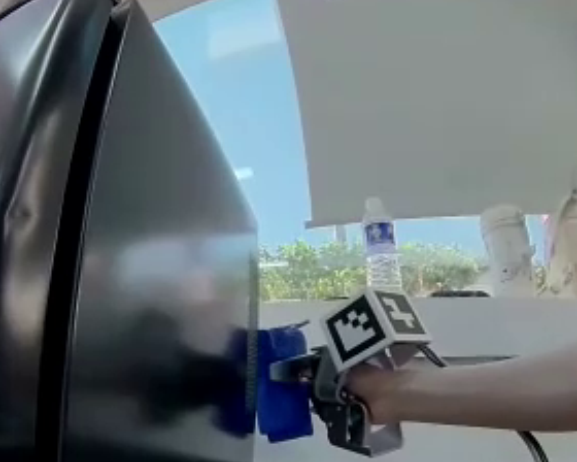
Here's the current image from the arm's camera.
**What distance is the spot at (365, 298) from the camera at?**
31.5 centimetres

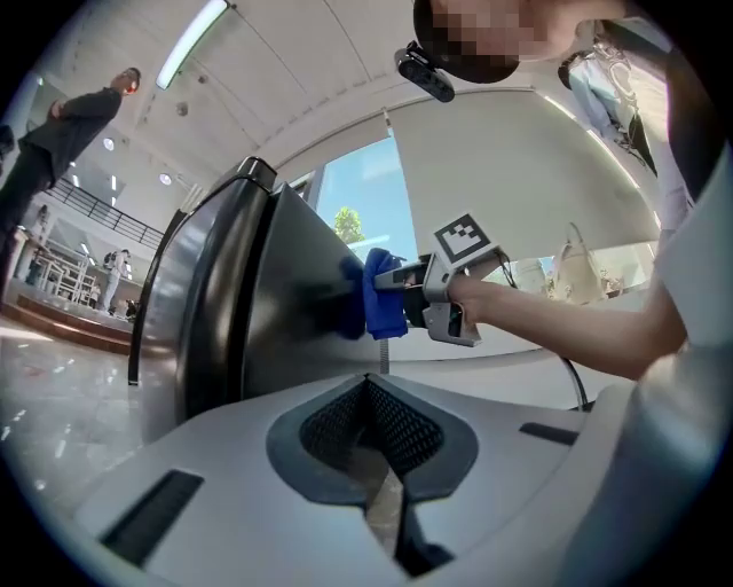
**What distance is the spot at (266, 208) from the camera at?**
13.1 centimetres

